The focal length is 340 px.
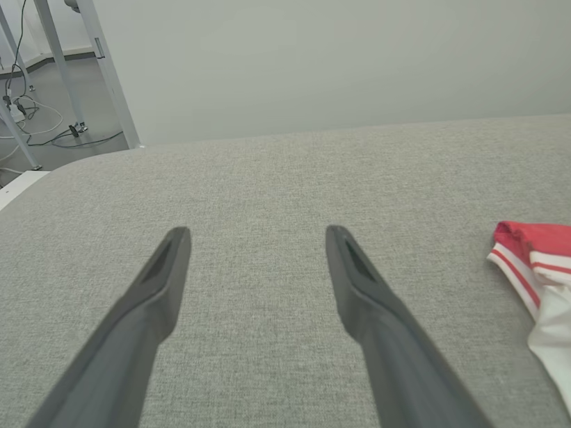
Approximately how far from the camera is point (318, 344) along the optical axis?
0.631ft

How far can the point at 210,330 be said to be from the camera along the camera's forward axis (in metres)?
0.20

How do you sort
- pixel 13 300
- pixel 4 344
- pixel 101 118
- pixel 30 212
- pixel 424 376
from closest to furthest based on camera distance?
pixel 424 376, pixel 4 344, pixel 13 300, pixel 30 212, pixel 101 118

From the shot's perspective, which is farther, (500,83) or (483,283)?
(500,83)

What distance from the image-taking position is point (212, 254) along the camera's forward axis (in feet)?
0.82

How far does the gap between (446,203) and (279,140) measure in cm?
20.4

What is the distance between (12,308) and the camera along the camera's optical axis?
223 millimetres

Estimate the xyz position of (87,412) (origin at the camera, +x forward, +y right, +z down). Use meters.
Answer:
(0.052, -0.033, 0.033)

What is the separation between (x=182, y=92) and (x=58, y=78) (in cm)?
236.3

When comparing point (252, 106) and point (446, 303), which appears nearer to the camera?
point (446, 303)

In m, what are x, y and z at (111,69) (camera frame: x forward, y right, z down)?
(0.602, -0.327, -0.274)

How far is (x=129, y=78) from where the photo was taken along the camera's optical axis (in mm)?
614

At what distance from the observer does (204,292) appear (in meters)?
0.23

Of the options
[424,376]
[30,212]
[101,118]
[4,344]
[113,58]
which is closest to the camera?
[424,376]

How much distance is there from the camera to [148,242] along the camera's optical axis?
0.873ft

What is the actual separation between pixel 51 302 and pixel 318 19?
1.784 ft

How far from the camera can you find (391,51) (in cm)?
58.0

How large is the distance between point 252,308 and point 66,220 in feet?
0.72

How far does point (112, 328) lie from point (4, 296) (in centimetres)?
25.1

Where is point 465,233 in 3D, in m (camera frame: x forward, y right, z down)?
(0.251, 0.125, 0.013)

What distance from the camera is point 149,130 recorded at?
0.68 m

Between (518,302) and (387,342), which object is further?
(518,302)

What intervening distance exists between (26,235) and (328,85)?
1.710ft
